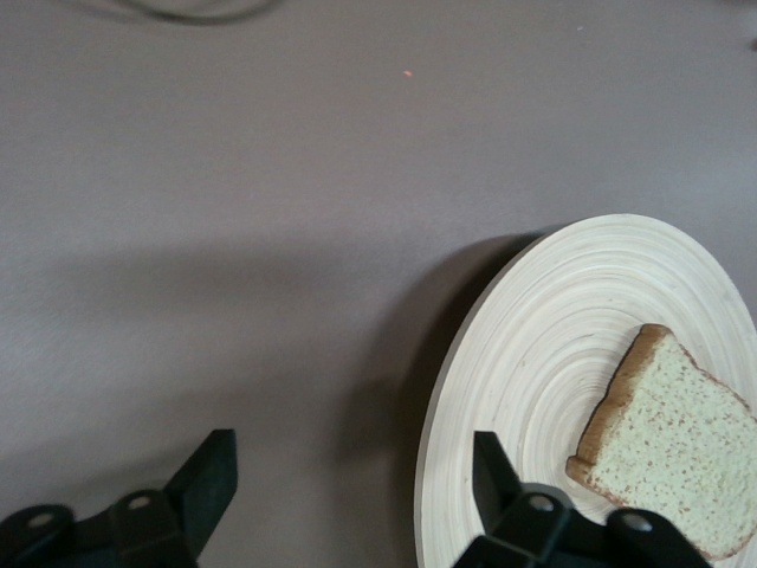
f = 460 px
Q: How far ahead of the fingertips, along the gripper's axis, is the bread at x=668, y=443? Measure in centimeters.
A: Estimated 13.1 cm.
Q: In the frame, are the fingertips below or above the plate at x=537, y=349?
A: The fingertips appear below the plate at x=537, y=349 in the frame.
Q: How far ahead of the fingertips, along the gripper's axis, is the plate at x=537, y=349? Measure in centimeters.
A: Estimated 11.1 cm.
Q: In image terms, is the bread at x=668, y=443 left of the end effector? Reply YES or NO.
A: NO
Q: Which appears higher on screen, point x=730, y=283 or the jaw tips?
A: In the image, point x=730, y=283 appears higher than the jaw tips.
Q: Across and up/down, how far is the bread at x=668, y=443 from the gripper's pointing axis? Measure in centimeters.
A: You'd move 19.8 cm to the right and 5.0 cm down.
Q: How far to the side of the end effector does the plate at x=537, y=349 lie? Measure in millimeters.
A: It comes to 103 mm to the right.
